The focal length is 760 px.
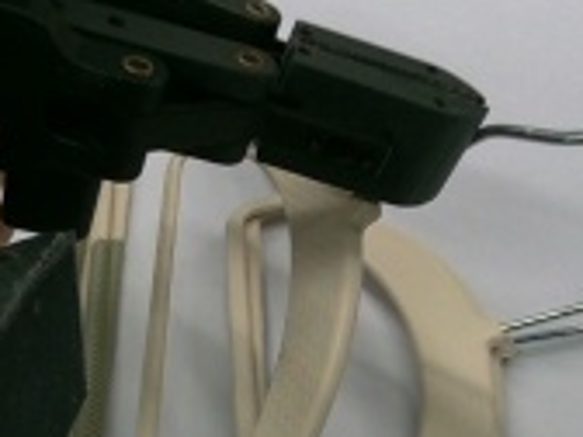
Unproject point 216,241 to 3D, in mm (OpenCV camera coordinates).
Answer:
(-27, 8, 269)

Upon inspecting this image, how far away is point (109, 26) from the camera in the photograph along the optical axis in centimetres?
12.4

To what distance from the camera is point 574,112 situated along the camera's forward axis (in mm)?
275

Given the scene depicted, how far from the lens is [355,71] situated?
139mm

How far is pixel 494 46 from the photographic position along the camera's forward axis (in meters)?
0.314

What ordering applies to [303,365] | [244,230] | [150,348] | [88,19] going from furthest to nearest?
[244,230] → [150,348] → [303,365] → [88,19]

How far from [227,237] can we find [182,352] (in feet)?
0.151

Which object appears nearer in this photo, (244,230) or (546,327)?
(546,327)

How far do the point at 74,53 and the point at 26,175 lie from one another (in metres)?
0.033

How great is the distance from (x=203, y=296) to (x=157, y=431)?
51 millimetres

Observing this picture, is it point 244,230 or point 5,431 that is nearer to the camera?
point 5,431

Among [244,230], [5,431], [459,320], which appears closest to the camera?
[5,431]

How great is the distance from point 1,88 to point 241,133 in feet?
0.134

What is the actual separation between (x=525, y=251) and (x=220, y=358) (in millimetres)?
100

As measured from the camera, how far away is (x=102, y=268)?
0.868 ft

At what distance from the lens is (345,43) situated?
146mm

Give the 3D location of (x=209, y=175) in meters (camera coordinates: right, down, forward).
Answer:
(-0.032, -0.017, 0.297)

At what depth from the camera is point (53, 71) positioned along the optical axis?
11.6 centimetres

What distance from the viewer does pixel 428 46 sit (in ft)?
1.067

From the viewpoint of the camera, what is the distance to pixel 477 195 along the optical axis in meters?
0.257

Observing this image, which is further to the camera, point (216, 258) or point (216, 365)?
point (216, 258)

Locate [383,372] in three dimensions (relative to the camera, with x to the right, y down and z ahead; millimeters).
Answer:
(26, 44, 215)

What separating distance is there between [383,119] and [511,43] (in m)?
0.197
